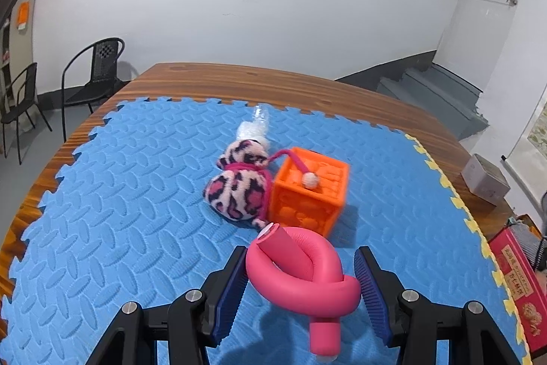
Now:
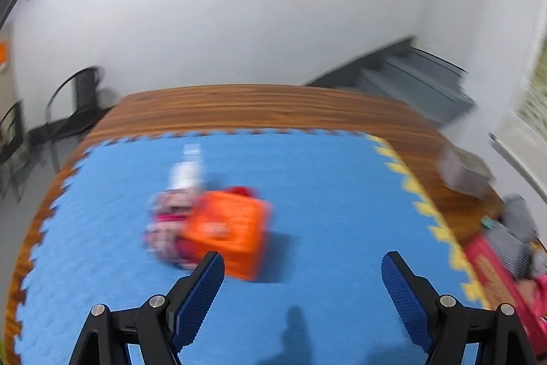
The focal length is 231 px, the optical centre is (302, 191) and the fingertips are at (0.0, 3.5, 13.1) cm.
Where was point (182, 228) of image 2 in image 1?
[258, 178]
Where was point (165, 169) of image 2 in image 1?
[211, 129]
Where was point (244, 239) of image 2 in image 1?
[334, 192]
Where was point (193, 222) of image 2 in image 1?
[279, 171]
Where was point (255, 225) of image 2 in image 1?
[341, 183]
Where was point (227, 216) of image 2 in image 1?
[312, 170]
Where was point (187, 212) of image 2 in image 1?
[260, 164]
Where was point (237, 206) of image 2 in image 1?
[321, 164]
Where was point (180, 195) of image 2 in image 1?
[257, 145]
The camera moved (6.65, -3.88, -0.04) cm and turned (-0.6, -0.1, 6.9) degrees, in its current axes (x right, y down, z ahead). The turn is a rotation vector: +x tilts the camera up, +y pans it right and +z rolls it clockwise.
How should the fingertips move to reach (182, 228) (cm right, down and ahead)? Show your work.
Match in image 1: (258, 178)
Lens distortion: too large to triangulate
Estimated depth ≈ 17.1 cm
Right of the camera ≈ -9.9 cm
Down from the camera ≈ 3.1 cm
From the fingertips = (right, down, depth) − fingertips = (-9.9, 3.1, 17.1) − (0.0, 3.5, 13.1) = (-9.9, -0.4, 4.0) cm
Between the fingers? no
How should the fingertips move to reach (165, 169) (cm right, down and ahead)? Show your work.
Match in image 1: (211, 129)
Lens distortion: too large to triangulate
Estimated depth ≈ 28.7 cm
Right of the camera ≈ -19.4 cm
Down from the camera ≈ -3.1 cm
From the fingertips = (right, down, depth) − fingertips = (-19.4, -3.1, 28.7) − (0.0, 3.5, 13.1) = (-19.4, -6.6, 15.6) cm
Between the fingers? no
